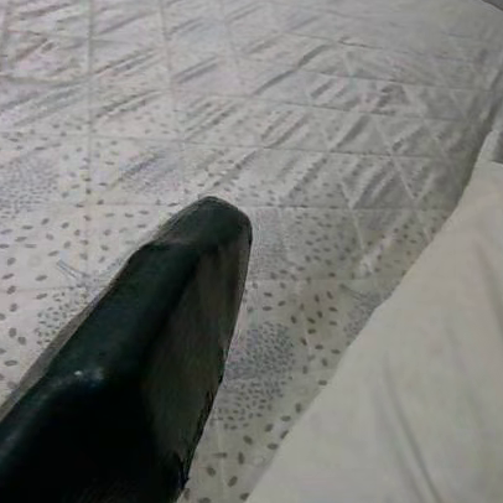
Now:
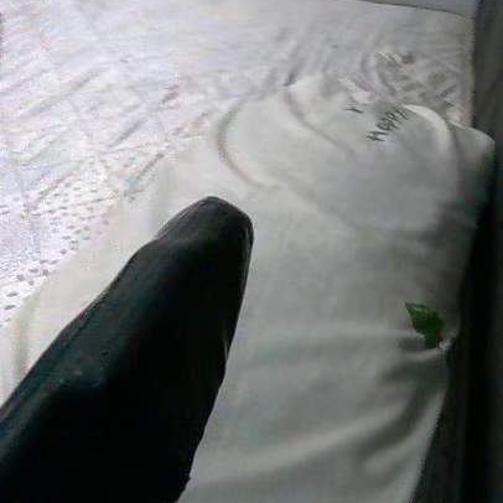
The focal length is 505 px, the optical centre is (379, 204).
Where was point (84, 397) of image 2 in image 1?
on the gripper
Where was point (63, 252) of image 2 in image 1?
[307, 258]
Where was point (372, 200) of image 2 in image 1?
out of view
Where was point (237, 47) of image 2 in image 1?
[442, 59]
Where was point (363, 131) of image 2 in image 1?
out of view
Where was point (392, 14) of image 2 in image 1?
out of view
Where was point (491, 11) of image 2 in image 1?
out of view
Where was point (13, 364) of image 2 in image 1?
[394, 448]
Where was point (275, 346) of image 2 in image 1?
out of view
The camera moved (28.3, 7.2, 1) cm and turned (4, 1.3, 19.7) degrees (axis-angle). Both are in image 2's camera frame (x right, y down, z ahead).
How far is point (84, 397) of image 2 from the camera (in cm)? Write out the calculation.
Match in image 1: it moves with the camera, so can't triangulate
Depth ≈ 5.3 cm
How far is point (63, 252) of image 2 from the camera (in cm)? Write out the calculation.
Match in image 1: (307, 258)
Lens distortion: small
Corrected for the turn = (307, 258) rotated by (-4, -1.3, -19.7) degrees = (323, 317)
Parallax in x = 323 - 63 = 260 px
Pixels from centre = 323 - 379 = -56 px
Depth = (focal length * move right - pixels from centre * move ahead) / parallax = (505 * 28.3 - (-56) * 1) / 260 = (14291.5 - (-56)) / 260 = 14347.5 / 260 = 55.2 cm
